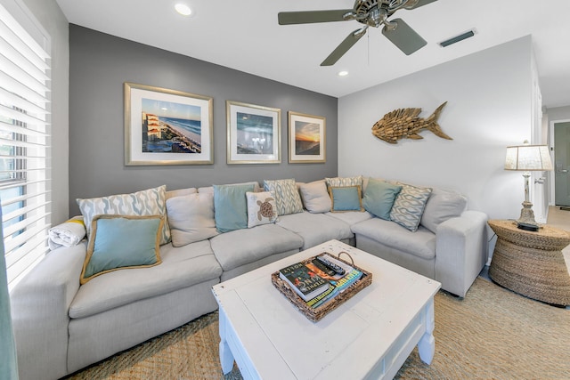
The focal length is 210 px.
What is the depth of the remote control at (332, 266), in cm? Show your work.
Edges: (316, 256), (343, 274)
Actual size across the line of sight ≈ 20.6 cm
Size in the image = sqrt((343 - 316)^2 + (274 - 256)^2) = 32 px
Depth = focal length * actual size / size in the image = 210 * 20.6 / 32 = 135.2 cm
